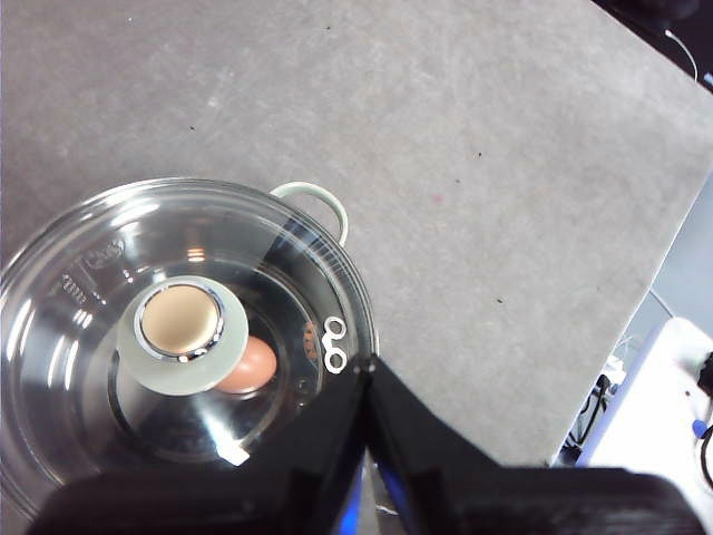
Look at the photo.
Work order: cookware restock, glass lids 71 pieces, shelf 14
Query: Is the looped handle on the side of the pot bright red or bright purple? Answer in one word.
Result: Neither
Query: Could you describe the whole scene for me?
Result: A pot with a clear lid sits on a mottled grey surface, and a brown egg shows through the glass. Dark gripper fingers reach in from the bottom of the view. Some white equipment and cables are visible off to the right.
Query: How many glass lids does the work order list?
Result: The work order lists 71 pieces.
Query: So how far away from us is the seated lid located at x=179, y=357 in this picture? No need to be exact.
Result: 0.27 metres
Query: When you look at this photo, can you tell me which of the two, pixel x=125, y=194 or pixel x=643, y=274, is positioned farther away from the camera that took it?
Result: pixel x=643, y=274
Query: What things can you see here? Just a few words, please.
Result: Pot, glass lid, egg, grey surface, dark gripper.
